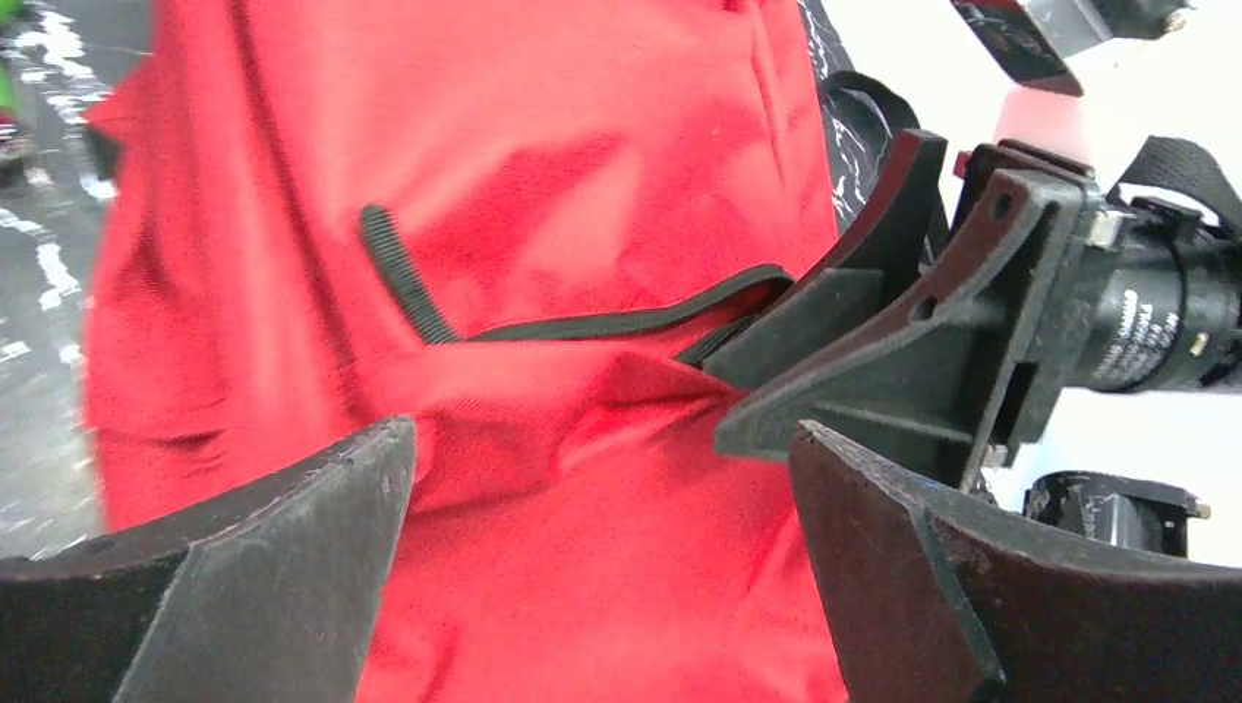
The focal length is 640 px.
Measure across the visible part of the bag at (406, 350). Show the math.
Physical span ≈ 21.2 cm
Endpoints: (88, 352), (709, 350)
Span in pixels = sqrt((709 - 88)^2 + (352 - 350)^2) = 621 px
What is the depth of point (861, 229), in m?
0.229
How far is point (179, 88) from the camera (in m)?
0.196
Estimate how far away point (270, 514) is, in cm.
8.7
